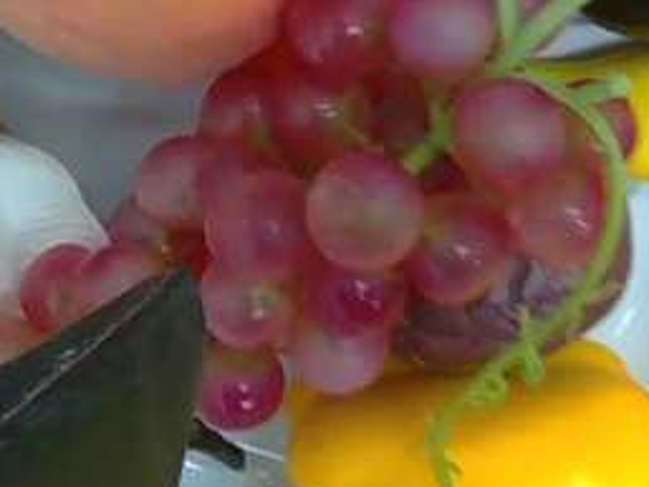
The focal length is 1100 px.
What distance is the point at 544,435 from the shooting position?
8.53 inches

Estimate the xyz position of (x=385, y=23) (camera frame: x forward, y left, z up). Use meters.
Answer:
(0.175, -0.010, 0.035)

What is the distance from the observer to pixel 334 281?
7.15 inches

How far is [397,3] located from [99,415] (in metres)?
0.087

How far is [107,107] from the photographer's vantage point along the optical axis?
0.809 ft

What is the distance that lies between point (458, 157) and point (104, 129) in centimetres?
10.4

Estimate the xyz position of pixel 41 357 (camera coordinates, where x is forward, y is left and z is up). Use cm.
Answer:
(11.7, 2.8, -1.1)

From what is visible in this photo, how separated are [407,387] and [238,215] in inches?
2.39

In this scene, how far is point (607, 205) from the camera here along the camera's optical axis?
17.2 cm

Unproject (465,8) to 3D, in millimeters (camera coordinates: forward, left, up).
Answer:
(167, -22, 37)

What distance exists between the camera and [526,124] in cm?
16.4

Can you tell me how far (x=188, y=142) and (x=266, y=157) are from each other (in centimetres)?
2.0

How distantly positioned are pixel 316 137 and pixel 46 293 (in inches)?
2.62

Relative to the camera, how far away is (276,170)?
0.187m

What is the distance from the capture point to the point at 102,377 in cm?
11.4

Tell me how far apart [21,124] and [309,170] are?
0.286ft

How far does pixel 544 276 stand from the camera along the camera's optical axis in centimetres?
19.9

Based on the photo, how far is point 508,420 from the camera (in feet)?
0.715
